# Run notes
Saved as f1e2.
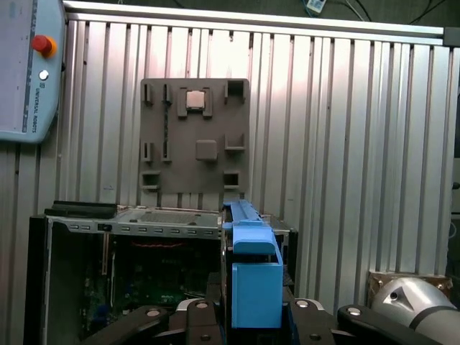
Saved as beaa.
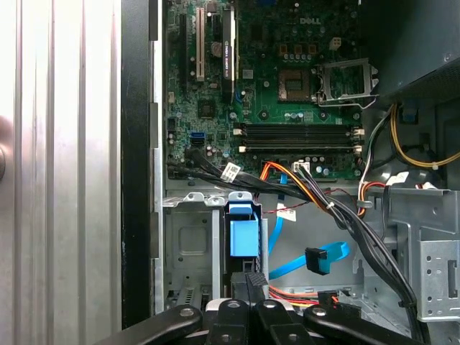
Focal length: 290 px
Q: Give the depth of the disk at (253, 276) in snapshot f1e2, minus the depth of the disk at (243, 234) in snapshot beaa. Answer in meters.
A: -0.096 m
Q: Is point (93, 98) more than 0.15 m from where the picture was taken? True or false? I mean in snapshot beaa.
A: true
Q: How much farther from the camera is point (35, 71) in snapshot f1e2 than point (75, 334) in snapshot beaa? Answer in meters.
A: 0.154 m
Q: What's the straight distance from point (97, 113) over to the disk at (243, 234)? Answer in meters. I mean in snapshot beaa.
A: 0.267 m
